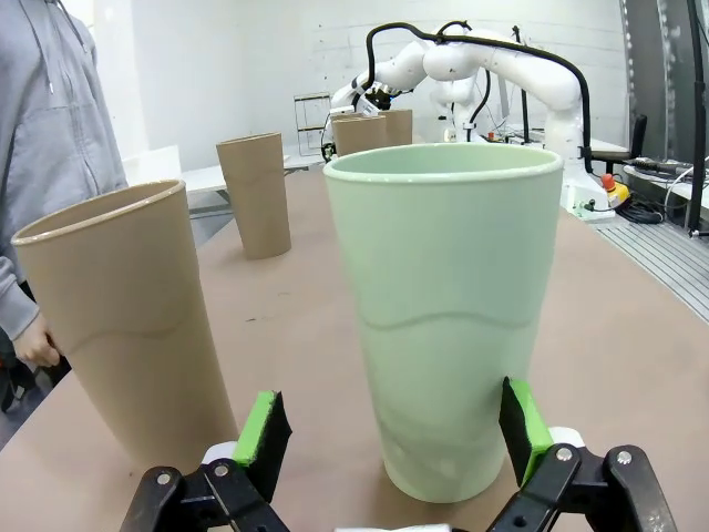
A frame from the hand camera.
line length the surface at (428, 472) to the mint cup near (443, 321)	8.8 cm
line length the surface at (471, 115) to the surface at (358, 149)	178.4 cm
line length the surface at (29, 245) to the surface at (413, 228)	14.0 cm
line length the surface at (562, 116) to the surface at (525, 20)	316.6 cm
nearest pick (the surface at (29, 245), the surface at (471, 115))	The surface at (29, 245)
